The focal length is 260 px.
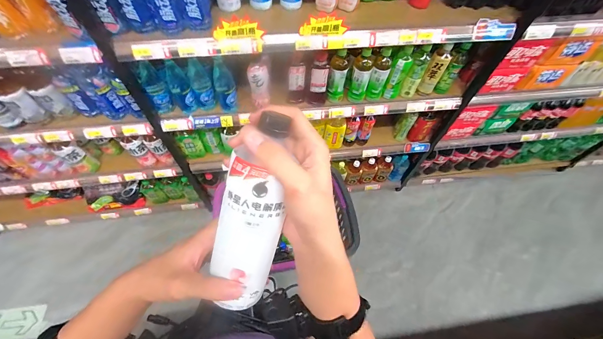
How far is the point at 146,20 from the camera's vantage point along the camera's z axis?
2.207 feet

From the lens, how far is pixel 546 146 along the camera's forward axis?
158.7 cm

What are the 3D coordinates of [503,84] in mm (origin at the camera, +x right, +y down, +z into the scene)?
(793, -334, 1038)

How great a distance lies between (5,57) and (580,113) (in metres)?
2.247

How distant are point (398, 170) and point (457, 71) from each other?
0.681 metres

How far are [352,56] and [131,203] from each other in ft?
4.496

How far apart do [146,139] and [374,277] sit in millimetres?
1322

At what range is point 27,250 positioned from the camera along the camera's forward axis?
4.808 ft

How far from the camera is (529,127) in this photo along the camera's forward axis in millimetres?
1360

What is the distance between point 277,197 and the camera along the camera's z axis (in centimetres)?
24.1

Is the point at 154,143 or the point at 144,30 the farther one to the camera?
the point at 154,143

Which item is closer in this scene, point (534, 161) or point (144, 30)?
point (144, 30)

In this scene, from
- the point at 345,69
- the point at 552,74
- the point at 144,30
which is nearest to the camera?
the point at 144,30

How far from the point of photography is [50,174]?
111.7 cm

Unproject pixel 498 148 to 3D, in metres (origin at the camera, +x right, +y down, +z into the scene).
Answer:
(1.131, -0.121, 1.518)

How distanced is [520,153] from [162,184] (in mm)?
2094

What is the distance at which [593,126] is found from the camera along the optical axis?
147.6 centimetres

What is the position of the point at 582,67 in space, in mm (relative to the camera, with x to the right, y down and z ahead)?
(1121, -408, 1055)

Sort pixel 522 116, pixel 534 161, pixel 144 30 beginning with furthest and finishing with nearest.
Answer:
pixel 534 161, pixel 522 116, pixel 144 30

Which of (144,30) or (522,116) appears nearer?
(144,30)

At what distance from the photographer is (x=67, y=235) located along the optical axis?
149.4cm

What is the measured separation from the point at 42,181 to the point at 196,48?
100.8cm

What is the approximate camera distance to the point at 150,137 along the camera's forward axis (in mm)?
1048
